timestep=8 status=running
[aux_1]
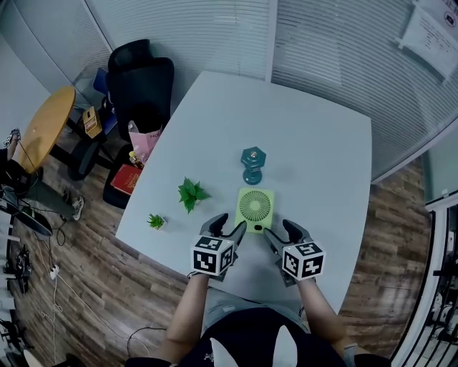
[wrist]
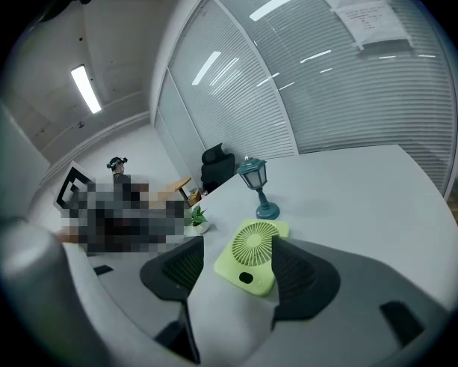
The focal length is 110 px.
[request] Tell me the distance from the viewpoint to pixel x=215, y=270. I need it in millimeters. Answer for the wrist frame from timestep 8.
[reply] 204
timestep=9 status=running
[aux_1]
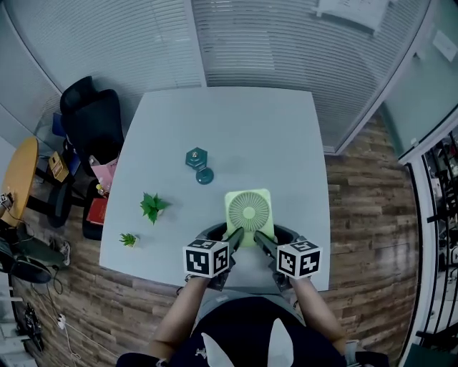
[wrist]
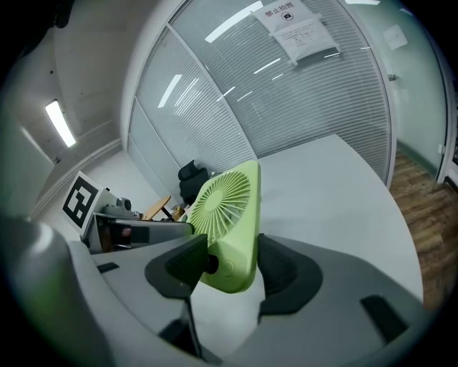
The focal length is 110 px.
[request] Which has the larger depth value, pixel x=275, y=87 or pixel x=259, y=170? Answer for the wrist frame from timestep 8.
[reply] pixel x=275, y=87
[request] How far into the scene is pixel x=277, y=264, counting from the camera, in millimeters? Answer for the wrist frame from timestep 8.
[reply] 76
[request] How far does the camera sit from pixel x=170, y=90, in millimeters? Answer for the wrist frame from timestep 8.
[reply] 1301
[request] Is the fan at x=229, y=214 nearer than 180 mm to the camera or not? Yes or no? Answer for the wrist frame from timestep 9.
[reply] Yes.
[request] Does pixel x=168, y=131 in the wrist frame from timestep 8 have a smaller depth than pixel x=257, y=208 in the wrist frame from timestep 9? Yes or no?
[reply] No.
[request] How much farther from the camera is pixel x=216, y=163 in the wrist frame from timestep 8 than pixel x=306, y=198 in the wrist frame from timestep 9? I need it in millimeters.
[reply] 874
